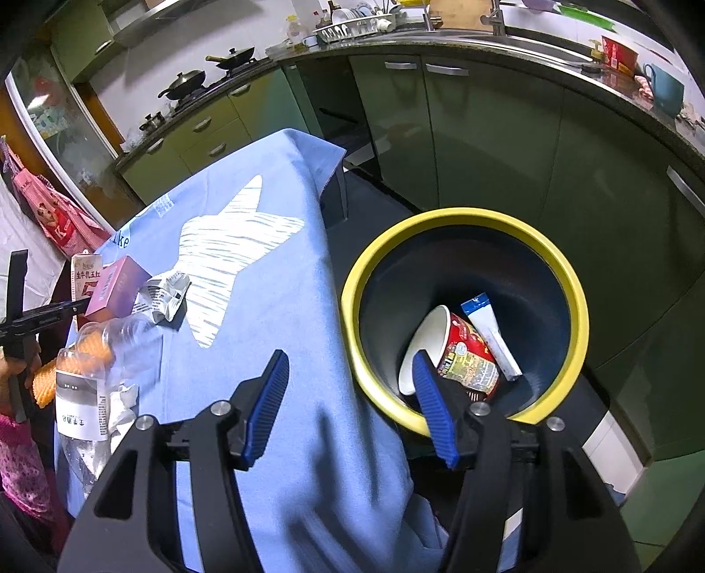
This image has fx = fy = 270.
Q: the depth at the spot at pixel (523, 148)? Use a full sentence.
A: The spot at pixel (523, 148) is at a depth of 462mm.
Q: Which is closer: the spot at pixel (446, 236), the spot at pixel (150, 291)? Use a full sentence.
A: Weighing the spot at pixel (446, 236) against the spot at pixel (150, 291) for camera distance, the nearer is the spot at pixel (150, 291).
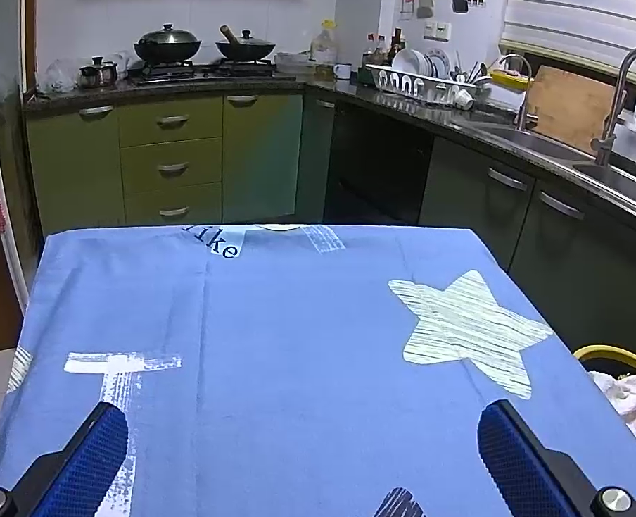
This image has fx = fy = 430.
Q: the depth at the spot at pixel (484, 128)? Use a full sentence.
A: The spot at pixel (484, 128) is at a depth of 1324mm.
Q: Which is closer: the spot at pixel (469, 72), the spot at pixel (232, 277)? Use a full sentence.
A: Weighing the spot at pixel (469, 72) against the spot at pixel (232, 277) for camera distance, the nearer is the spot at pixel (232, 277).
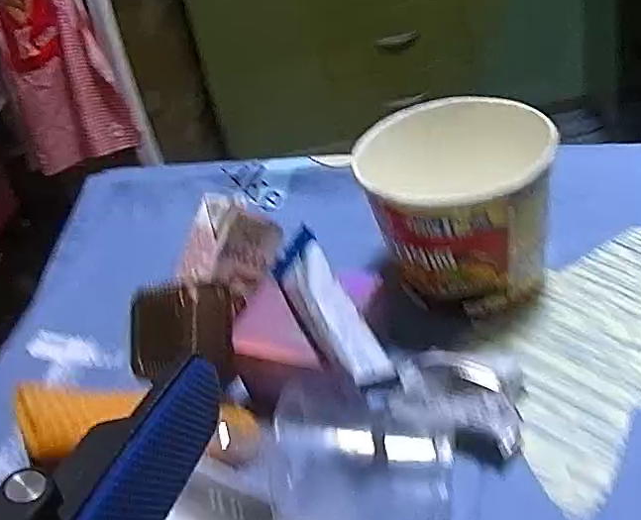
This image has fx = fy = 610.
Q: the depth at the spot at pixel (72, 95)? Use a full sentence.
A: The spot at pixel (72, 95) is at a depth of 1326mm.
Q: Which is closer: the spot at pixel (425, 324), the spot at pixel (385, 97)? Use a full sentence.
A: Weighing the spot at pixel (425, 324) against the spot at pixel (385, 97) for camera distance, the nearer is the spot at pixel (425, 324).
